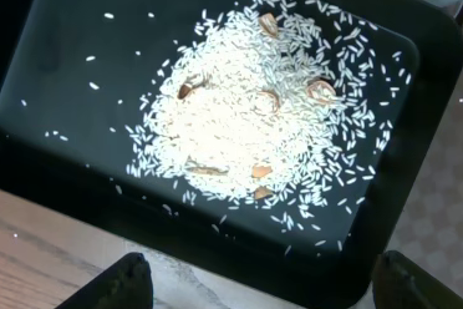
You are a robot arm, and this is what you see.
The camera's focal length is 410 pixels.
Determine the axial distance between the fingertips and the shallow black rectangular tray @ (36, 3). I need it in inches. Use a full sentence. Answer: The approach depth from the fingertips to the shallow black rectangular tray @ (36, 3) is about 7.8 in.
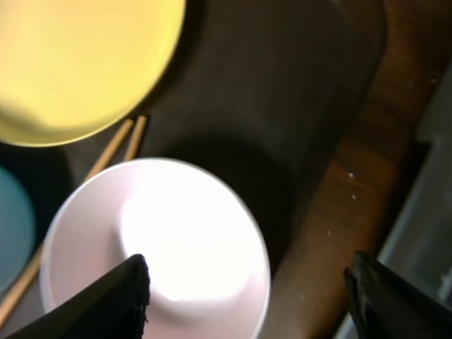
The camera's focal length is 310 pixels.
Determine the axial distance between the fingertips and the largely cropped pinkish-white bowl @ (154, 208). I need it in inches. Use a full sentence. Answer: The approach depth from the fingertips to the largely cropped pinkish-white bowl @ (154, 208) is about 3.6 in.
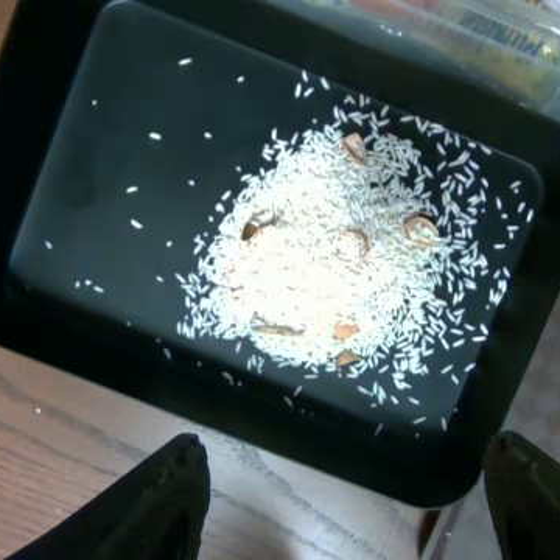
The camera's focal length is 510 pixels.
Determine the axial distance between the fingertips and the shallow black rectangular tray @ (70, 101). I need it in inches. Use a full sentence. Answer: The approach depth from the fingertips to the shallow black rectangular tray @ (70, 101) is about 7.9 in.
